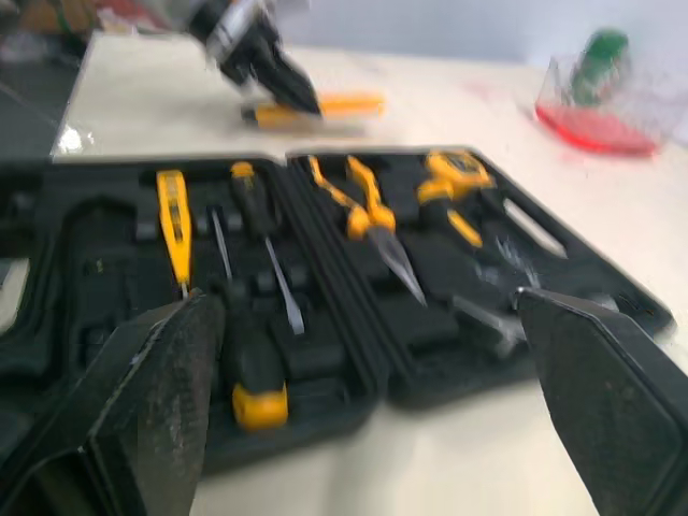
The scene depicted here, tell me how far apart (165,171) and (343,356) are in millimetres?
200

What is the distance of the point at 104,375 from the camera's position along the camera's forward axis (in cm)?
6.0

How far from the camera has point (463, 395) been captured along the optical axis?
0.212 m

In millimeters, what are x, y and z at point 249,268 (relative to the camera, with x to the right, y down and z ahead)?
(-55, 6, 253)

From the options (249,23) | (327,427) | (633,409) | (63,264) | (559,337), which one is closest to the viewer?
(633,409)

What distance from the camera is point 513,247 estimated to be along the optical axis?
304 mm

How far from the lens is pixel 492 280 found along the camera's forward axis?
271 millimetres

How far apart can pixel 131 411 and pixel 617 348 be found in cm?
7.2

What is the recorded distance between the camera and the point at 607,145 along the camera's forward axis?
0.569 metres

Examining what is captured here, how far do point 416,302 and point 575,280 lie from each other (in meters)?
0.126

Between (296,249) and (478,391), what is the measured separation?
0.447ft

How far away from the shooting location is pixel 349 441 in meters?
0.201

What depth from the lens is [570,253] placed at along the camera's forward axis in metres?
0.311

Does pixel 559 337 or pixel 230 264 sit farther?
pixel 230 264

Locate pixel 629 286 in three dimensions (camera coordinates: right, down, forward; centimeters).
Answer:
(19.6, 1.9, 28.6)

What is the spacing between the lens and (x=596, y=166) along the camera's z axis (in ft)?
1.760

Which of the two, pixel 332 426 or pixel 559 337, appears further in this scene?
pixel 332 426

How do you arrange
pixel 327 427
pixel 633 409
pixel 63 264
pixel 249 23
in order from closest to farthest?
1. pixel 633 409
2. pixel 327 427
3. pixel 63 264
4. pixel 249 23

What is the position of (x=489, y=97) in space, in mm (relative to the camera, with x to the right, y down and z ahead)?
(239, -263, 686)

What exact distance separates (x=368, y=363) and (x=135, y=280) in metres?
0.135

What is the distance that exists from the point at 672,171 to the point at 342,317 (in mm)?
577

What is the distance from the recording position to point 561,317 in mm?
81

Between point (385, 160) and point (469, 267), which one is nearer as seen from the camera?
point (469, 267)
